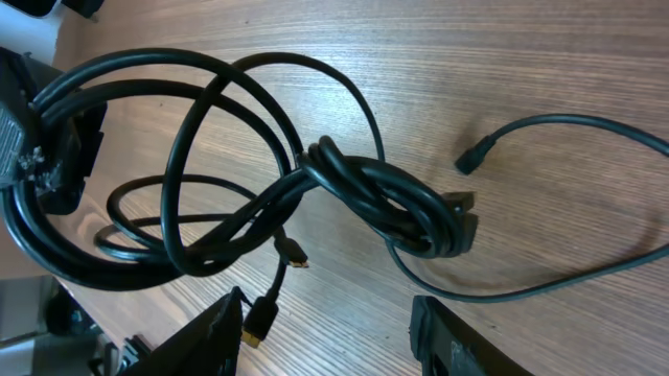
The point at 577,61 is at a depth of 23.7 centimeters.
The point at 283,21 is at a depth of 39.3 centimeters.
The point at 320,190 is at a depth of 36.1 centimeters.
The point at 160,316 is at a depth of 53.9 centimeters.
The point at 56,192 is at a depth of 16.8 centimeters.
